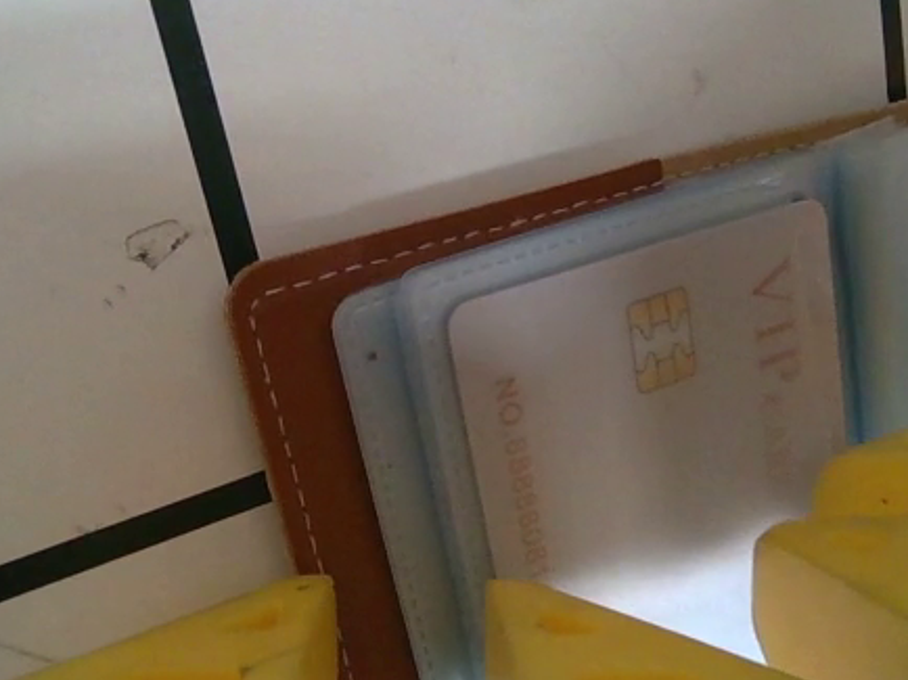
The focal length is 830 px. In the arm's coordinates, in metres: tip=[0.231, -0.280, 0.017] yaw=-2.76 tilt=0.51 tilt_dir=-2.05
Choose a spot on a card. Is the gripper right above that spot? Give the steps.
Card: pixel (653, 417)
Where the gripper would land: (410, 618)
Error right in the image: about 0.031 m
Error up in the image: about 0.021 m
Image right, in the arm's axes = (cos(yaw), sin(yaw)) = (cos(-2.76), sin(-2.76)) = (-0.928, -0.372)
Image up, in the arm's axes = (-sin(yaw), cos(yaw)) = (0.372, -0.928)
Move = error right * image right + error up * image up = 0.031 * (-0.928, -0.372) + 0.021 * (0.372, -0.928) = (-0.021, -0.031) m
Goal = tip + move = (0.231, -0.280) + (-0.021, -0.031) = (0.210, -0.311) m
Distance to move = sqrt((-0.021)^2 + (-0.031)^2) = 0.037 m
Lined up (within 0.02 m)? 0.037 >= 0.02, so no
